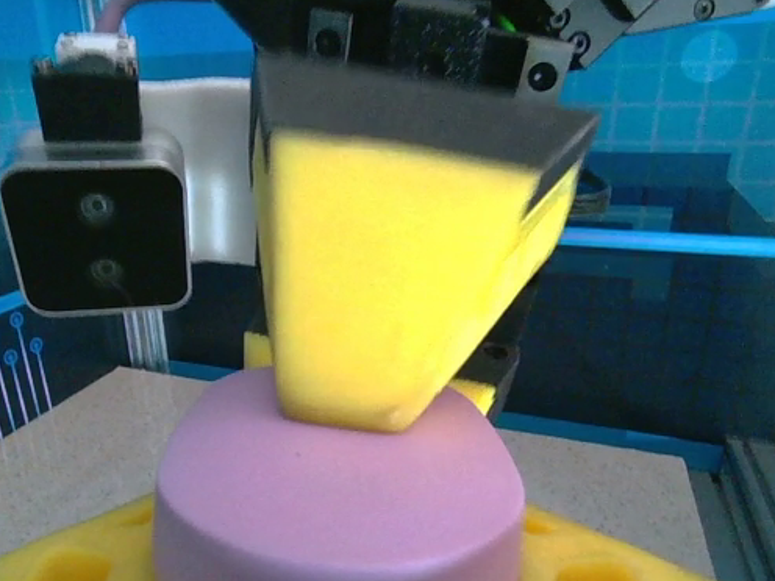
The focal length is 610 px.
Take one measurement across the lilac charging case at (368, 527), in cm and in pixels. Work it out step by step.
Real span: about 3.5 cm
Edge pixels: (153, 527), (522, 527)
Span in the image = 522 - 153 = 369 px
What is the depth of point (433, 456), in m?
0.06
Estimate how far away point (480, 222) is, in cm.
7.0
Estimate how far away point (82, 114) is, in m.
0.14
